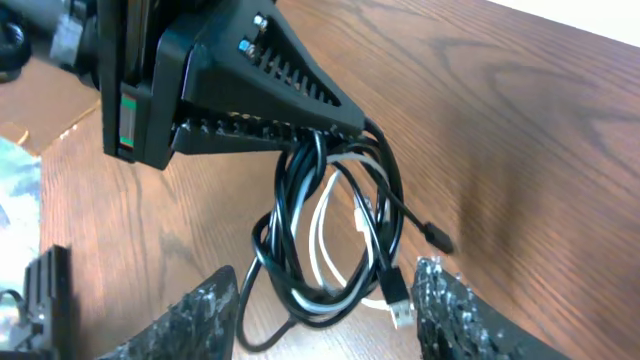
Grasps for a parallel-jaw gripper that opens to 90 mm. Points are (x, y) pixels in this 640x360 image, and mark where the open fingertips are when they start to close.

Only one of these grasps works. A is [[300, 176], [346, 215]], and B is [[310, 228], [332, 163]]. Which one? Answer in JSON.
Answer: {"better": "A", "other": "finger_hits_object"}

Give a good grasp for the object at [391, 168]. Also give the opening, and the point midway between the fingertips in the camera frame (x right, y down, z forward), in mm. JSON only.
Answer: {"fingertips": [[247, 241], [416, 227]], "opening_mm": 86, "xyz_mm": [3, 27, 156]}

